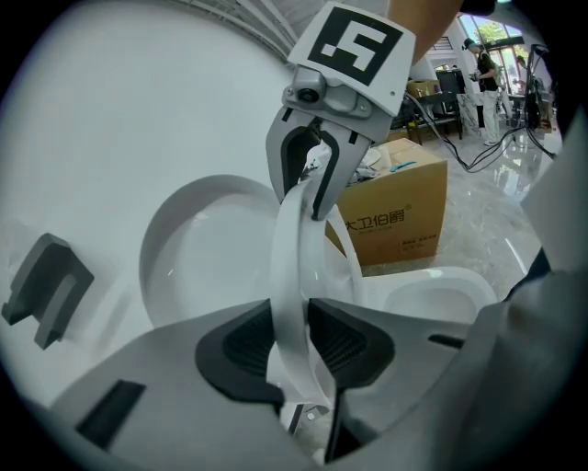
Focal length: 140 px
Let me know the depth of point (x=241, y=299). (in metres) Maybe 0.186 metres.
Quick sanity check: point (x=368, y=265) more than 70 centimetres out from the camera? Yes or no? Yes
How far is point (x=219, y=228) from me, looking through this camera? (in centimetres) Looks like 20.4 centimetres.
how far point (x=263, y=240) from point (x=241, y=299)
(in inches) ~4.6 inches
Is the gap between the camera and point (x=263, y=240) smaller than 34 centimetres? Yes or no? Yes
